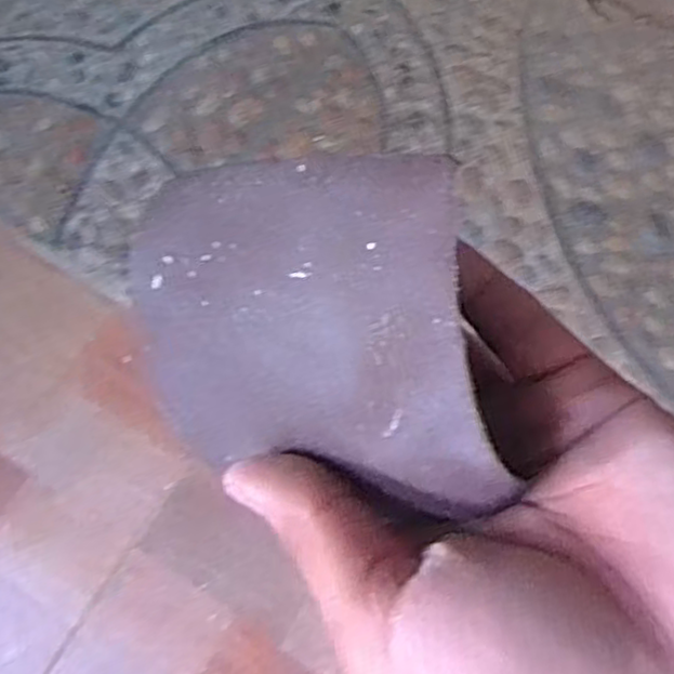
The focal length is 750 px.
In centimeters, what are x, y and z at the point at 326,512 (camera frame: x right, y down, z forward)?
(0.0, 3.6, 17.6)

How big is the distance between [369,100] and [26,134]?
0.183 m

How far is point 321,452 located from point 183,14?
1.136 feet

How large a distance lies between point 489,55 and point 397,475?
0.296 m

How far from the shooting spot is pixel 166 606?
56.5cm

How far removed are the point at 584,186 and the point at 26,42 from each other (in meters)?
0.328

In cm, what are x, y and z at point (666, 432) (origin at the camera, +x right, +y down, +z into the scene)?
(7.1, 2.1, 15.8)

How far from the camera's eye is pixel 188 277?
0.197 metres

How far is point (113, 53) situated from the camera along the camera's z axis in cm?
44.6

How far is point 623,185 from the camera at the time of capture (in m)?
0.362

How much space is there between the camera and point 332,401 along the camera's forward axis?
177mm

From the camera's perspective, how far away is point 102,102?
43.7 centimetres

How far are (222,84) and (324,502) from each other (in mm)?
311

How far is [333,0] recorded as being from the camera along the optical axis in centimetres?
42.4

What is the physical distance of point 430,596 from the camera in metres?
0.151

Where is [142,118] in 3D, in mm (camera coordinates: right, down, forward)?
(-103, -123, 432)

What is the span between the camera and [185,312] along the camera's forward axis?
0.645 feet
